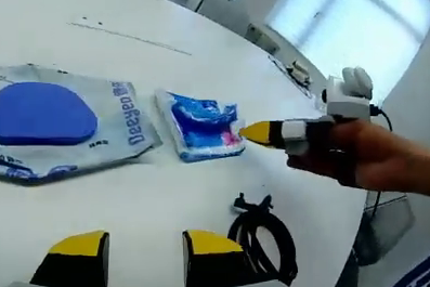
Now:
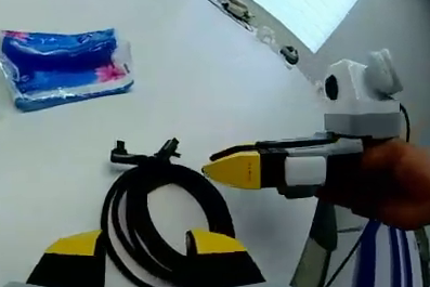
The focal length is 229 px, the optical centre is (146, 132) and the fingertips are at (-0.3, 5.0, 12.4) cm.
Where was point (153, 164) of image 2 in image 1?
[257, 210]
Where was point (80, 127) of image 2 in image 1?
[218, 179]
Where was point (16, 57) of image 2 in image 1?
[179, 119]
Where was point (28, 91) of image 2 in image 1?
[188, 147]
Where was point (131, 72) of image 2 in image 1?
[243, 139]
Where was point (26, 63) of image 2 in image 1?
[183, 124]
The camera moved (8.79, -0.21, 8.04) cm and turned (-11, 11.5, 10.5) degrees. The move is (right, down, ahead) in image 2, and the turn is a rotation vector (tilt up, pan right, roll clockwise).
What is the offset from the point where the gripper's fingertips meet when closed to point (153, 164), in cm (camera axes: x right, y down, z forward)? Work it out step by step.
In image 1: (257, 210)
Lens distortion: too large to triangulate
Depth by eye ~ 17.4 cm
Right of the camera = (x - centre x) * depth / focal length = (153 - 146) * 17.4 / 229 = 0.5 cm
Down from the camera = (y - centre y) * depth / focal length = (164 - 132) * 17.4 / 229 = 2.4 cm
Offset = (right, down, depth) - fingertips = (0.5, 2.4, 17.4) - (-0.3, 5.0, 12.4) = (0.8, -2.6, 5.0) cm
Between the fingers? no
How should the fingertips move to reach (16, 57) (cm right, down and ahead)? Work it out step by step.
In image 1: (179, 119)
Lens distortion: too large to triangulate
Depth by eye ~ 16.6 cm
Right of the camera ~ -11.1 cm
Down from the camera ~ -6.4 cm
Offset = (right, down, depth) - fingertips = (-11.1, -6.4, 16.6) - (-0.3, 5.0, 12.4) = (-10.8, -11.4, 4.2) cm
Between the fingers? no
